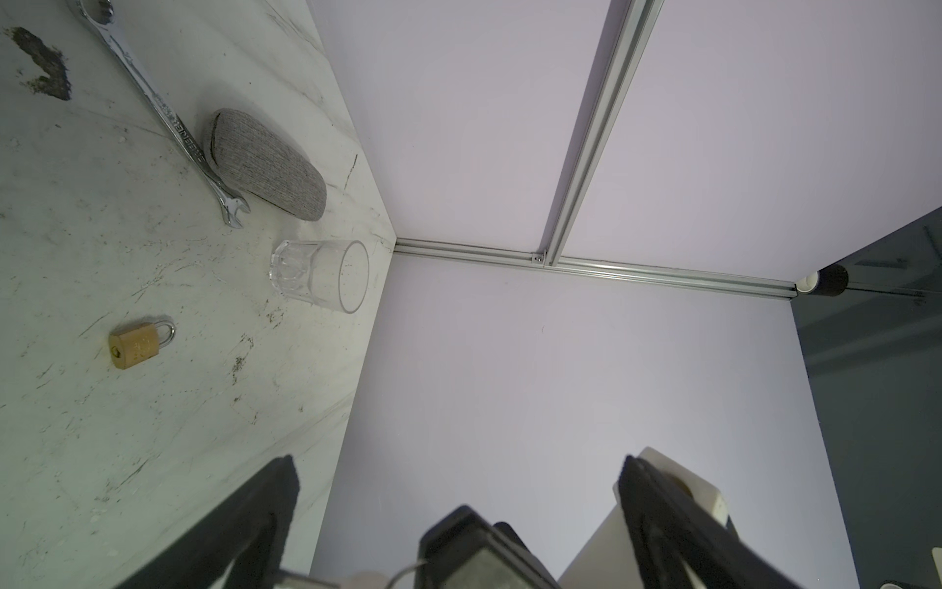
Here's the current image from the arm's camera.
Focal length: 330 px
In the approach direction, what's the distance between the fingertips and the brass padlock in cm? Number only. 13.5
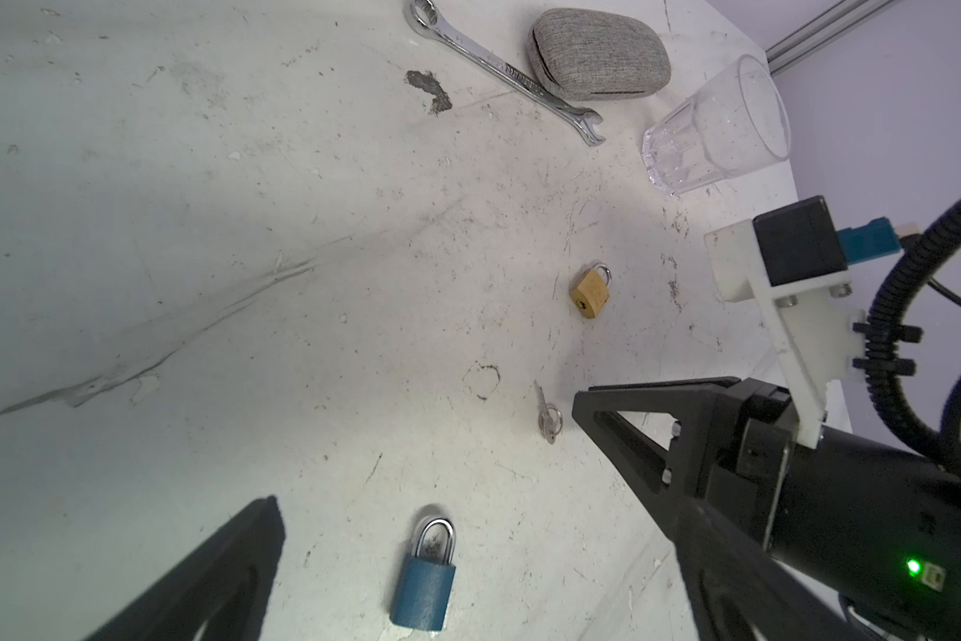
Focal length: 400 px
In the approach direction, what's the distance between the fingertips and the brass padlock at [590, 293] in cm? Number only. 18.6
